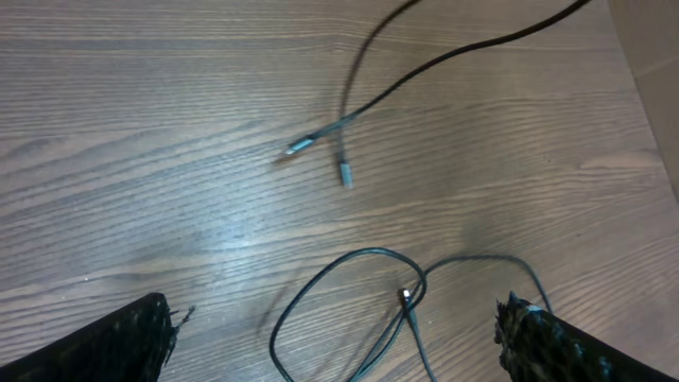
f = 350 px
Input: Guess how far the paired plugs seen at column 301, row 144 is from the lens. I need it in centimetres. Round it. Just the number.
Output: 38
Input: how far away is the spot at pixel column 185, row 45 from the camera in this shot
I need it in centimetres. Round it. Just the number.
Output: 35
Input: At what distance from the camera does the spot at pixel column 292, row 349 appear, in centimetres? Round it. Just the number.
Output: 34
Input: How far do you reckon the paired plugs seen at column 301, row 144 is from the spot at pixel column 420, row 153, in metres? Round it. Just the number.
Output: 0.16
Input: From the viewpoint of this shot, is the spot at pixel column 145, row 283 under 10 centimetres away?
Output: no
